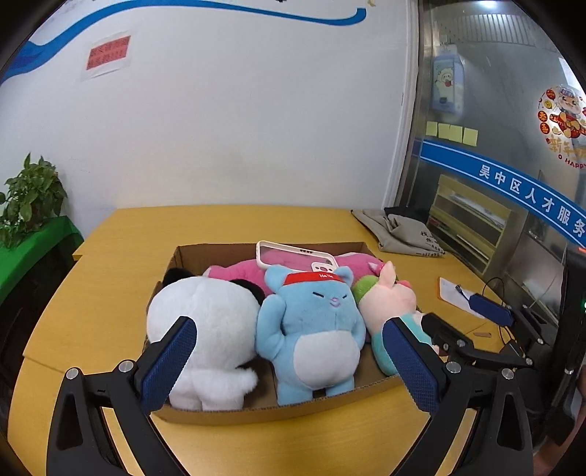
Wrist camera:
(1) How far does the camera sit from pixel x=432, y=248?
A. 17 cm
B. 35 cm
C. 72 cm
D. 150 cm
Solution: C
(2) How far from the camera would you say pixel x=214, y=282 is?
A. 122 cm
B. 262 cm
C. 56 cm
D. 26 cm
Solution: D
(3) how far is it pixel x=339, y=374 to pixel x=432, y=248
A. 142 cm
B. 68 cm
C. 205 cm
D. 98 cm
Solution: B
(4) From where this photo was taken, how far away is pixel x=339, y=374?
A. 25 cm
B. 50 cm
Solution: A
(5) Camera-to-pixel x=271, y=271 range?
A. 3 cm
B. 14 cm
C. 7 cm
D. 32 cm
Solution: D
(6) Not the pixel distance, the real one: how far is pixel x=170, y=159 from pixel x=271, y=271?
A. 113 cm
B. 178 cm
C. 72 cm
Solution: C
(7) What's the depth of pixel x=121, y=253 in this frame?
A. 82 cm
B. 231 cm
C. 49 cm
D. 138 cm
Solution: C
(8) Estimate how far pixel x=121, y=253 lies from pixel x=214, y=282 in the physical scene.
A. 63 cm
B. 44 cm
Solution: B
